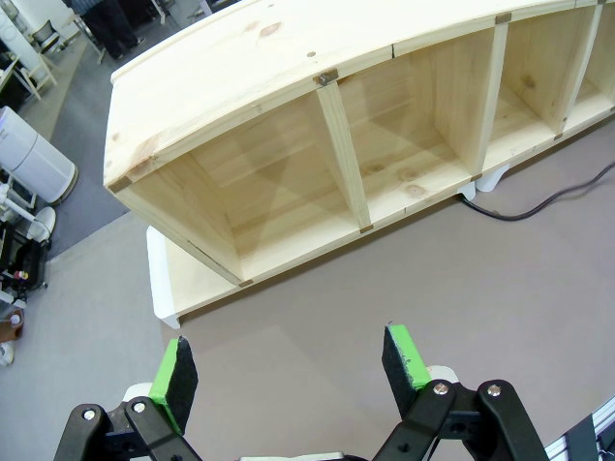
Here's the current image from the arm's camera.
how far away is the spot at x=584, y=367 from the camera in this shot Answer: ~36.8 cm.
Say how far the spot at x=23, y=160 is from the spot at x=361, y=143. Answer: ~250.9 cm.
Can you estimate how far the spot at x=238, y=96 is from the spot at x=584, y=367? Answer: ~55.8 cm.
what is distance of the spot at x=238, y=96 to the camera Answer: ~26.6 cm.
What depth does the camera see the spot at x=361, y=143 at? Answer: ~54.7 cm.
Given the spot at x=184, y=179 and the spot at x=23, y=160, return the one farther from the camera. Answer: The spot at x=23, y=160.
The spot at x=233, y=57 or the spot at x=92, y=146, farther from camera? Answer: The spot at x=92, y=146.
